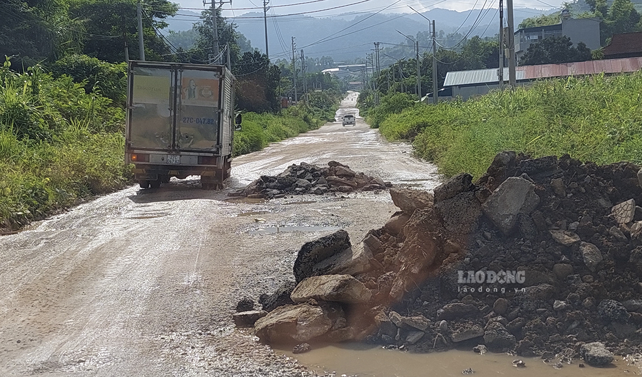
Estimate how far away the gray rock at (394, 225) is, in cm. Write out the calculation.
Endpoints: (402, 212), (391, 235)
Real span ≈ 26.8 cm
Span in pixels = sqrt((402 - 391)^2 + (235 - 212)^2) = 25 px
Focal length ≈ 630 px
Distance from the camera = focal length * real span / span in pixels = 630 * 26.8 / 25 = 675.4 cm
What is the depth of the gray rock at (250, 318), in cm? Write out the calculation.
Endpoints: (232, 318), (267, 313)
Real span ≈ 31.0 cm
Span in pixels = sqrt((267 - 232)^2 + (318 - 313)^2) = 35 px
Distance from the camera = focal length * real span / span in pixels = 630 * 31.0 / 35 = 558.0 cm
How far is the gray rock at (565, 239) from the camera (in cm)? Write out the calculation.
Endpoints: (549, 232), (580, 240)
Real span ≈ 27.7 cm
Span in pixels = sqrt((580 - 549)^2 + (240 - 232)^2) = 32 px
Distance from the camera = focal length * real span / span in pixels = 630 * 27.7 / 32 = 545.3 cm
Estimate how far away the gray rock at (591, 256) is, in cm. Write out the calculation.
Endpoints: (583, 241), (594, 271)
Real span ≈ 26.1 cm
Span in pixels = sqrt((594 - 583)^2 + (271 - 241)^2) = 32 px
Distance from the camera = focal length * real span / span in pixels = 630 * 26.1 / 32 = 513.8 cm
